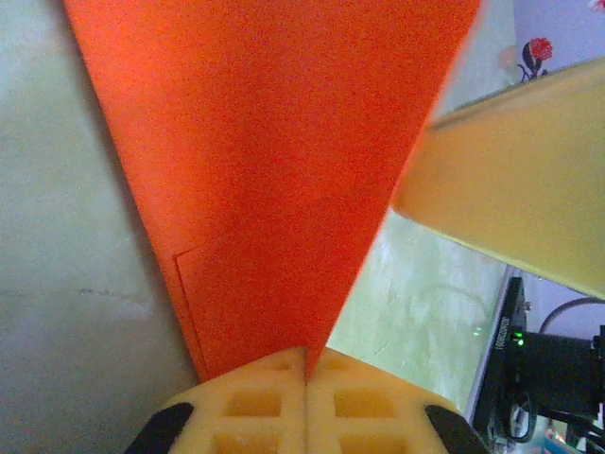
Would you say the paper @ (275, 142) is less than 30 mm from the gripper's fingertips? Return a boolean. false
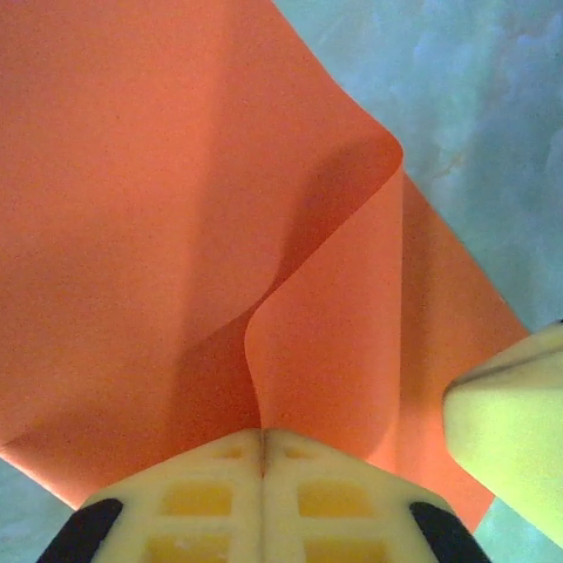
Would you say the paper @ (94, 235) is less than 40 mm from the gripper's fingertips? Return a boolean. false
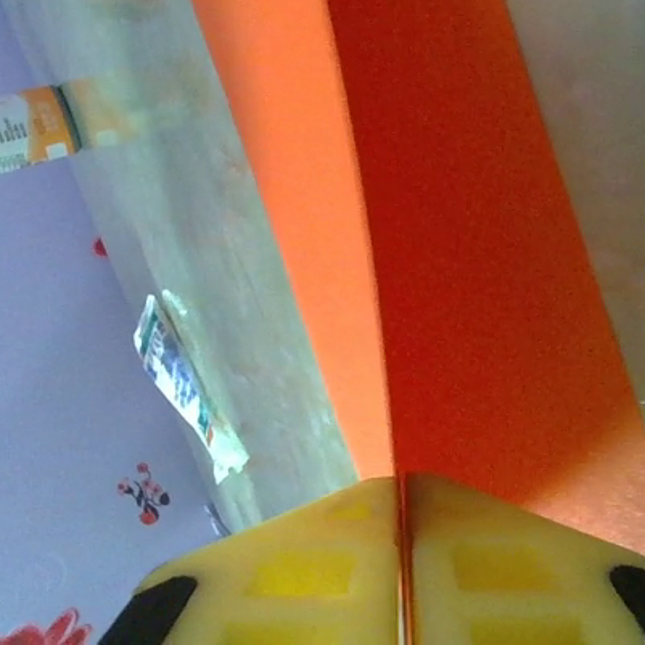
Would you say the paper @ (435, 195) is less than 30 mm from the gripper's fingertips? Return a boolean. false
